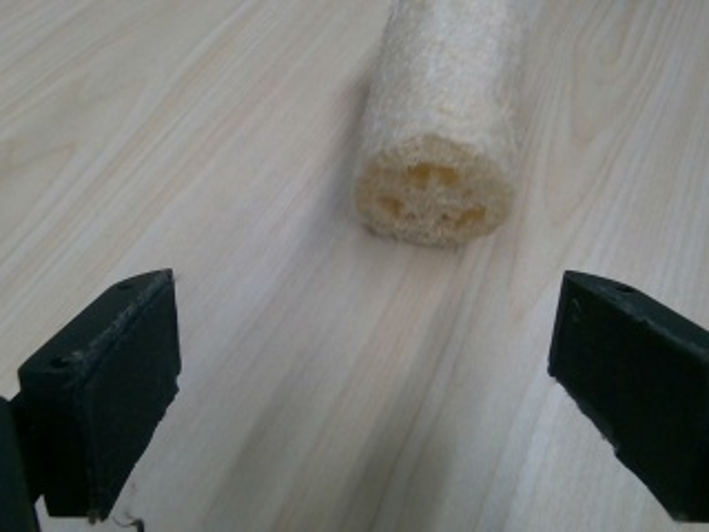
The surface at (249, 468) — depth? Roughly 12.5 centimeters
The surface at (448, 151) — depth? Roughly 12.4 centimeters
The surface at (406, 158) — depth? Roughly 12.8 centimeters
The surface at (56, 49) — depth? Roughly 19.7 centimeters
The surface at (357, 289) — depth? Roughly 15.3 centimeters
